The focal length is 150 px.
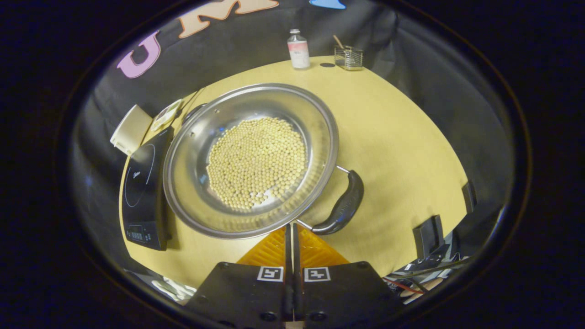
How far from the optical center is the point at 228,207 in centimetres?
20.7

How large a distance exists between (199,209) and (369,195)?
0.26 metres

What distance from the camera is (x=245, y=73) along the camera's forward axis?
0.45m

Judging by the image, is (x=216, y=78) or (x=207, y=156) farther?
(x=216, y=78)

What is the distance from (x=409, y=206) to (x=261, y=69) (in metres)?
0.66

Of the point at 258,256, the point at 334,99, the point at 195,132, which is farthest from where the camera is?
the point at 334,99

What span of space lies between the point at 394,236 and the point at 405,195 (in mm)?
77

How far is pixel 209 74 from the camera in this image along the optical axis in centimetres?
41.3

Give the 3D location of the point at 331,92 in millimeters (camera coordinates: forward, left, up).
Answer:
(310, -95, 211)

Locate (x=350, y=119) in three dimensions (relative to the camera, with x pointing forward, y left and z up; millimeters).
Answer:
(261, -114, 109)

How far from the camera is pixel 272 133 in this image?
0.823 ft

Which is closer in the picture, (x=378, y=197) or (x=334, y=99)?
(x=378, y=197)

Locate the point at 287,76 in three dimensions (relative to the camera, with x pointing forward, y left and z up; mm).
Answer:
(381, 17, 331)

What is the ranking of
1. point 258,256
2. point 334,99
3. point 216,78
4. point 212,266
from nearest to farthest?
point 258,256
point 212,266
point 334,99
point 216,78

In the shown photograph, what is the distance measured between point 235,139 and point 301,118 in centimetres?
13.1

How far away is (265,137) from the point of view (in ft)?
0.82

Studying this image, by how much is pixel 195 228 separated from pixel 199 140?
0.20m

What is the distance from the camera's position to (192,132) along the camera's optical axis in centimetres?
23.4

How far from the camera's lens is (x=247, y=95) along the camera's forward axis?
0.771 ft

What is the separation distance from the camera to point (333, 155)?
0.15 meters

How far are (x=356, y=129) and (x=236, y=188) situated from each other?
0.24 m

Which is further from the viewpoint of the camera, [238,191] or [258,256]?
[238,191]

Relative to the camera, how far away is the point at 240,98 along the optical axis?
239 millimetres
